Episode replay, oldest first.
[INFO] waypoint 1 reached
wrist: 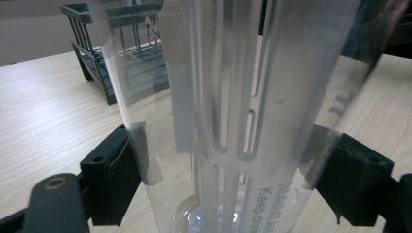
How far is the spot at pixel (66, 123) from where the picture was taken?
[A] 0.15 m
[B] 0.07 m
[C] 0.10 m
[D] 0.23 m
D
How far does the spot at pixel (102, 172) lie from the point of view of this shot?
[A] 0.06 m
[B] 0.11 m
A
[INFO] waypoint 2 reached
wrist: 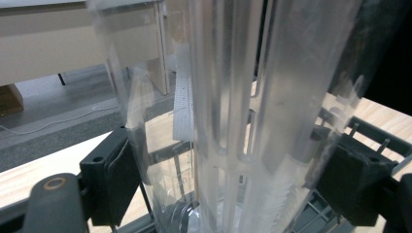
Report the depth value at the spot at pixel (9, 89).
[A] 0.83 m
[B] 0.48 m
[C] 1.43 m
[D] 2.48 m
C
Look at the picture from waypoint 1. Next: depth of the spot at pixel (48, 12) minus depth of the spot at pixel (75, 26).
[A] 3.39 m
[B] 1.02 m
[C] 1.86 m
B
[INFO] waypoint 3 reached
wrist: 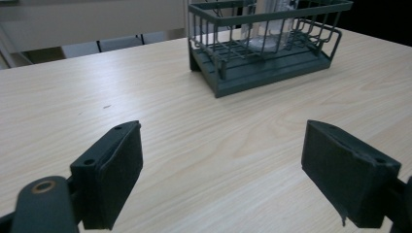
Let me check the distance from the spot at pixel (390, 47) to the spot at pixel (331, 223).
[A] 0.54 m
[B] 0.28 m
A
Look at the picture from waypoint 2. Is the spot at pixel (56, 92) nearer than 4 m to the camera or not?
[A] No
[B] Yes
B
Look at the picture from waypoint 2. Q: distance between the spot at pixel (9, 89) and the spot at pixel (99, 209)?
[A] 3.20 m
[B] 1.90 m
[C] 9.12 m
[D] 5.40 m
B
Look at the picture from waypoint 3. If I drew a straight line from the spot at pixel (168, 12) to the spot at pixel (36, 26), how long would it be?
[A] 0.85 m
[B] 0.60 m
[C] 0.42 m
A
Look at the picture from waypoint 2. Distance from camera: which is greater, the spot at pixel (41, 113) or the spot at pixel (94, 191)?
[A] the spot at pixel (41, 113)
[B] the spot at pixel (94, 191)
A
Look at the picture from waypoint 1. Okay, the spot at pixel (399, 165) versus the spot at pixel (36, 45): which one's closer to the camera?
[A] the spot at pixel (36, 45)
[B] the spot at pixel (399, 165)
B
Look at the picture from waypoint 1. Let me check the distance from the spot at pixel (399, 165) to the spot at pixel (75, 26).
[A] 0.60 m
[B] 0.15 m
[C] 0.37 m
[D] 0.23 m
C
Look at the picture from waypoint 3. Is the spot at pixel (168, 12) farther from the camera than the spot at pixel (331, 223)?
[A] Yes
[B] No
A
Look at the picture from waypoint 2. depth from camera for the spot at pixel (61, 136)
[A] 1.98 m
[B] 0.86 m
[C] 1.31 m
C
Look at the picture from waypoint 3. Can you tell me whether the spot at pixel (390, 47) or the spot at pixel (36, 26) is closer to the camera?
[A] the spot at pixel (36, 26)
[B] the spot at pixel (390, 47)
B
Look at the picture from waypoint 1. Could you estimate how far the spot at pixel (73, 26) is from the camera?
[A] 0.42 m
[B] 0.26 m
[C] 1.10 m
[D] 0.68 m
B
